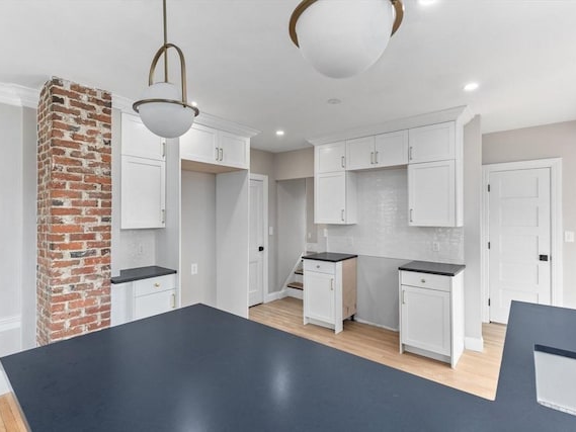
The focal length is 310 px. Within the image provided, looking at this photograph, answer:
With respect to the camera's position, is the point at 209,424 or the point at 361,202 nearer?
the point at 209,424

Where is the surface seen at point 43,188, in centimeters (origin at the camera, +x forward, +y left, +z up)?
(251, 203, 23)

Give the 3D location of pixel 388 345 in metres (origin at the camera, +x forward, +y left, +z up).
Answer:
(3.58, -1.14, -1.48)

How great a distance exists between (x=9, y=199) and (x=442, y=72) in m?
3.68

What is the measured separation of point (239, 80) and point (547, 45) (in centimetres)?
211

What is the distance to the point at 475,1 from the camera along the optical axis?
162 cm

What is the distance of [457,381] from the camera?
2820 mm

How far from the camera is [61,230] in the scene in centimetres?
237

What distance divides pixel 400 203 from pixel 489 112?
1334 mm

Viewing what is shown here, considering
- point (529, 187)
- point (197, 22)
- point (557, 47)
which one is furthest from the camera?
point (529, 187)

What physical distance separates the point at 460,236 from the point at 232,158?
274cm

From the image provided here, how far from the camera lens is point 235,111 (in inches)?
128

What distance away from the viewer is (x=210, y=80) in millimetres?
2498

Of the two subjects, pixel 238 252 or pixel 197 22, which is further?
pixel 238 252

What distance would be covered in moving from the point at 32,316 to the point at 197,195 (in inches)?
81.0

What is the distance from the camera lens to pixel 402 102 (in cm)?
303

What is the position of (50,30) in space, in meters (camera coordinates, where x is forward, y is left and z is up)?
(1.80, 1.41, 1.10)

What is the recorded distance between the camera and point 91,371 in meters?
1.01

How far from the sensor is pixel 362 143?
393 centimetres

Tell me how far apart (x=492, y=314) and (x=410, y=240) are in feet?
5.42

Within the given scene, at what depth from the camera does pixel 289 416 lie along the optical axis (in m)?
0.80

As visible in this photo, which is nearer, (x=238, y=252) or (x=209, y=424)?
(x=209, y=424)

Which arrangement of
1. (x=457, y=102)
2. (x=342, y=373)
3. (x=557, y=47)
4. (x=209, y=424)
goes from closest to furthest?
(x=209, y=424), (x=342, y=373), (x=557, y=47), (x=457, y=102)
